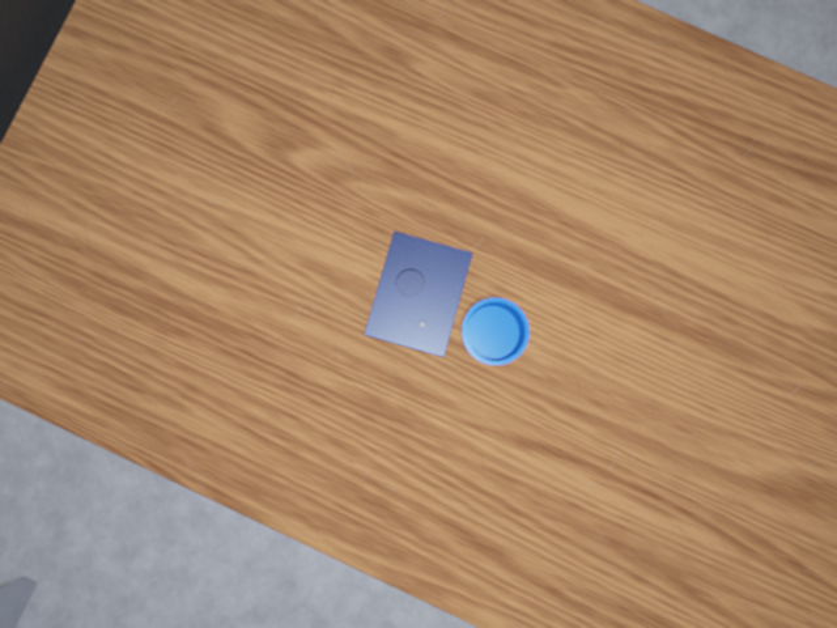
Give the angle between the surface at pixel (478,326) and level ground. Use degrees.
0

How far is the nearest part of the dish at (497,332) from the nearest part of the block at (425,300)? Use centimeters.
0.9

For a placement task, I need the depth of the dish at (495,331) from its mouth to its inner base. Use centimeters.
2.7

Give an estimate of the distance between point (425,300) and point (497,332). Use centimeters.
8.8

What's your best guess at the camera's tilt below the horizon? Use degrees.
86

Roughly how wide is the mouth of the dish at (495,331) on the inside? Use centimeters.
6.0

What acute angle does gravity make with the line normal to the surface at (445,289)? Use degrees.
0

